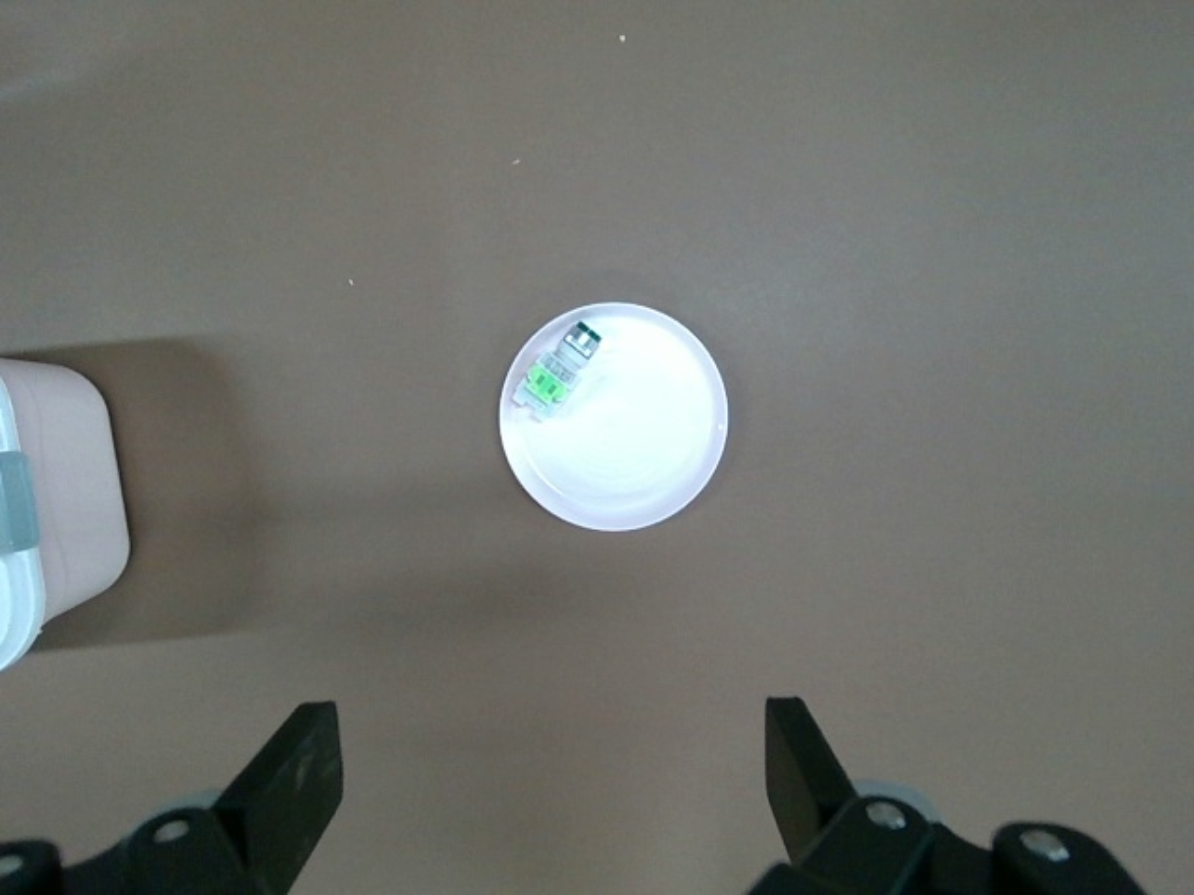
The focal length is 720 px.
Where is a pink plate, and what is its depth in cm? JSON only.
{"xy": [635, 459], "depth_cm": 59.9}
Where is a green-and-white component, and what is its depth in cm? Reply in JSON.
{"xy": [558, 371], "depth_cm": 56.8}
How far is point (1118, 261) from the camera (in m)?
0.577
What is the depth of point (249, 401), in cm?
60.4
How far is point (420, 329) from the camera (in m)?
0.595
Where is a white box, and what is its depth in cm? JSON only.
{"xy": [47, 504], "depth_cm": 49.8}
